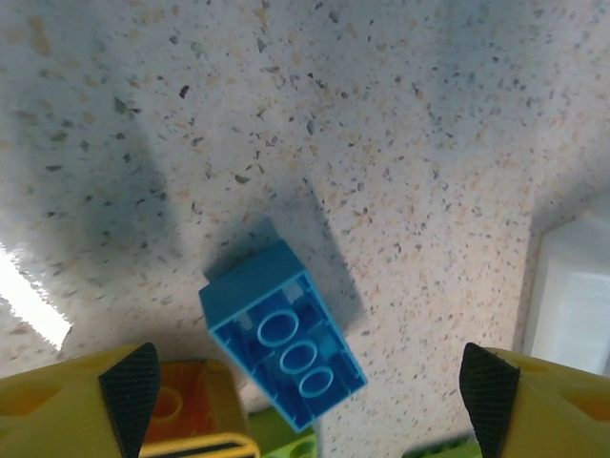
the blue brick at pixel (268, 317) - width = 31 millimeters.
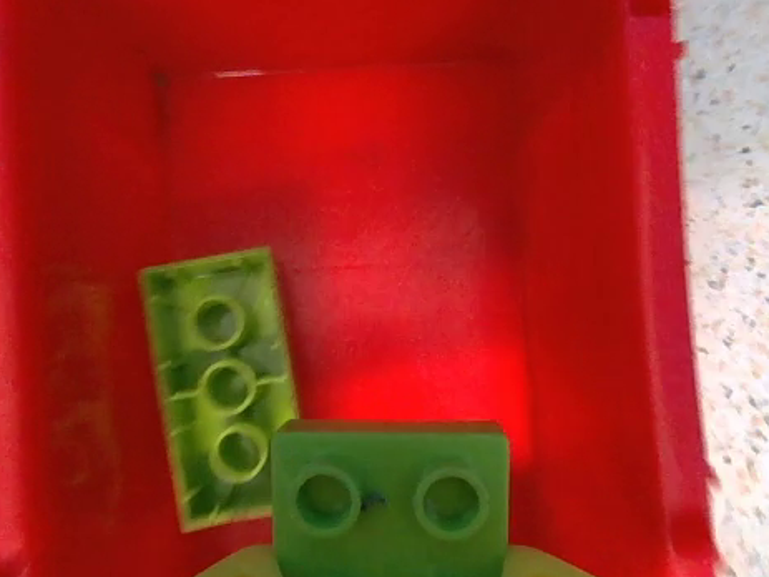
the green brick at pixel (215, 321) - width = 32 millimeters.
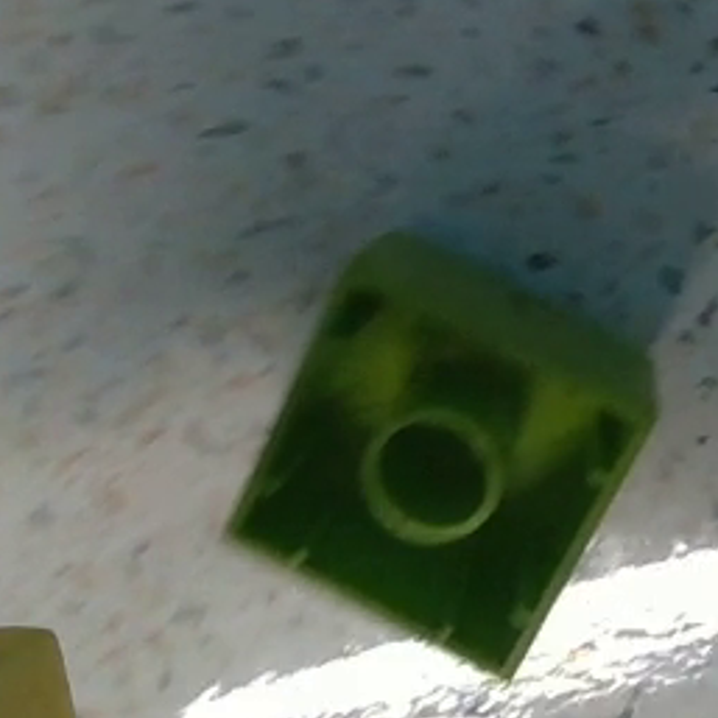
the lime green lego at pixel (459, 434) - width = 31 millimeters.
